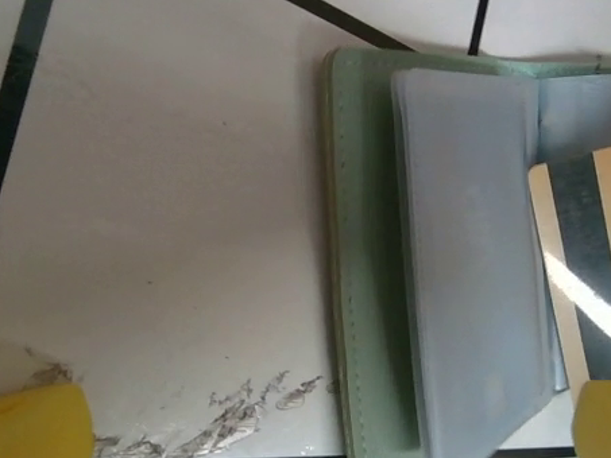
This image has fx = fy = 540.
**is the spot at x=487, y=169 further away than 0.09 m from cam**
yes

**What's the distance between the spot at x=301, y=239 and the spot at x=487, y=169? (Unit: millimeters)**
About 52 mm, straight-line.

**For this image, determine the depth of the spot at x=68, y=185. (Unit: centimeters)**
9.1 cm or so.

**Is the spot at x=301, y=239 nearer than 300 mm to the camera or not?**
yes

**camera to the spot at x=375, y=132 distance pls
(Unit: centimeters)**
I'd say 12.0 cm.

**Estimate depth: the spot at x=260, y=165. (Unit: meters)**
Roughly 0.110 m.

